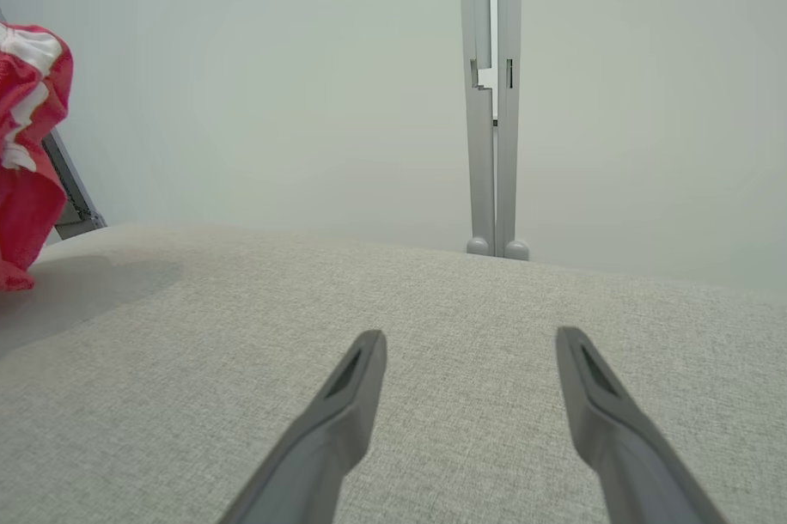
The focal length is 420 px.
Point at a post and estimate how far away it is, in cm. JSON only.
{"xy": [489, 130], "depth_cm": 63.0}
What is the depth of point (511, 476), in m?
0.18
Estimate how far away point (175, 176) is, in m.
0.91
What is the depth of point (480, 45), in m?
0.57
